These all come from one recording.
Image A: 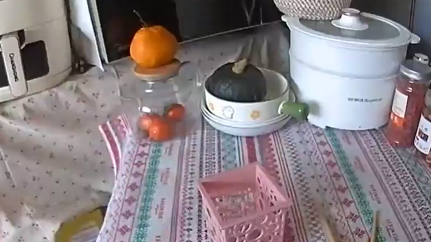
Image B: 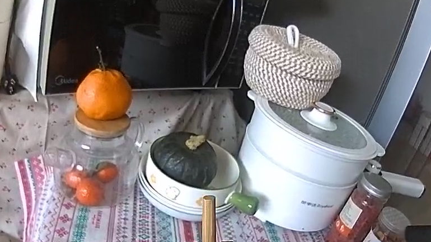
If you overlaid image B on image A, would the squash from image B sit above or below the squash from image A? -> below
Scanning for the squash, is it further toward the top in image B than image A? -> no
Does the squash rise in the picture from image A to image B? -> no
